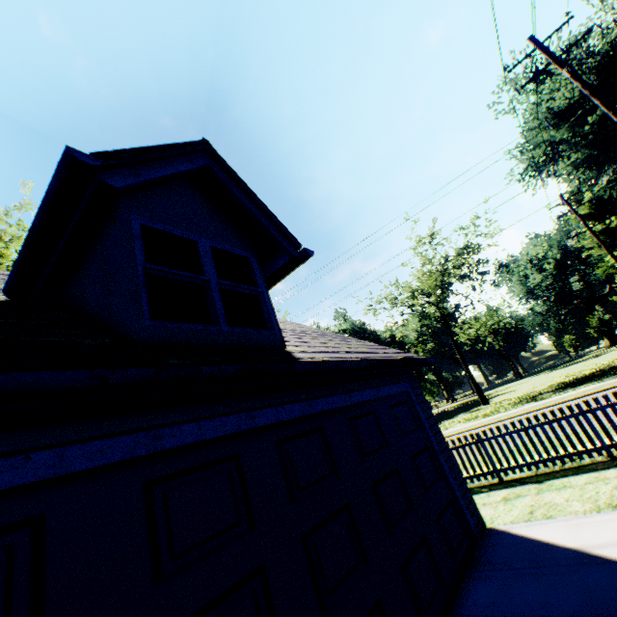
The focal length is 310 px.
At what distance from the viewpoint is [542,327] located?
242 ft

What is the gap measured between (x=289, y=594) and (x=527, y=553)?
13.9 ft

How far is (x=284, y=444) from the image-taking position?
3451 millimetres

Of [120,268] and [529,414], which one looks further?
[529,414]

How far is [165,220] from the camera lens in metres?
4.06

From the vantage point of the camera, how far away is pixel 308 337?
661 centimetres

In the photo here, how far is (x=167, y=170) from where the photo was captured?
376cm

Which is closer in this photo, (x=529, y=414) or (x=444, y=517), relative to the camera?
(x=444, y=517)

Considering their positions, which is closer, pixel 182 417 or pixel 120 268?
pixel 182 417

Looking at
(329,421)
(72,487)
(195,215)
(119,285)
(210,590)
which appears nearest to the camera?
(72,487)

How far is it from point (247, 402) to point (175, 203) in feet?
9.77

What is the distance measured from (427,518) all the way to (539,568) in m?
1.48

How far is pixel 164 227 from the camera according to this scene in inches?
156

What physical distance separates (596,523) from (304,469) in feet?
16.4

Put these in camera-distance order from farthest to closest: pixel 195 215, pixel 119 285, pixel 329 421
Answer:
1. pixel 195 215
2. pixel 329 421
3. pixel 119 285

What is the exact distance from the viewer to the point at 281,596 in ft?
8.58

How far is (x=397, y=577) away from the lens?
3.70 metres

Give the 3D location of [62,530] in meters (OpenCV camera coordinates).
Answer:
(-1.49, 1.34, 1.87)

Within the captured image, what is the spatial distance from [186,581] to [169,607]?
0.52ft

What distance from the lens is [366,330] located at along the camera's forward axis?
198 feet

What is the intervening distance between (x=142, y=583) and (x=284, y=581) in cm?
126

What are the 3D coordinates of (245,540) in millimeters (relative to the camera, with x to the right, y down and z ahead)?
(-537, 1971, 2623)

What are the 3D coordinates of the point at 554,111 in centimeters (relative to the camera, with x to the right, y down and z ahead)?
(2762, -2211, 3459)
